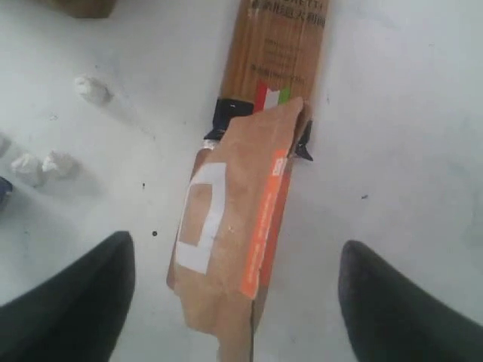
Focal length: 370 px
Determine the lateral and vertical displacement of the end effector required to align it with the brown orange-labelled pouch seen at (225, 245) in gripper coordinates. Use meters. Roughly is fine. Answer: left: 0.01; down: 0.03
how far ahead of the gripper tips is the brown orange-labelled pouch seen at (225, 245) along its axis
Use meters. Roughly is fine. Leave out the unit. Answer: 0.06
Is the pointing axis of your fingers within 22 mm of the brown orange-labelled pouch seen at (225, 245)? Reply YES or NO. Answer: NO
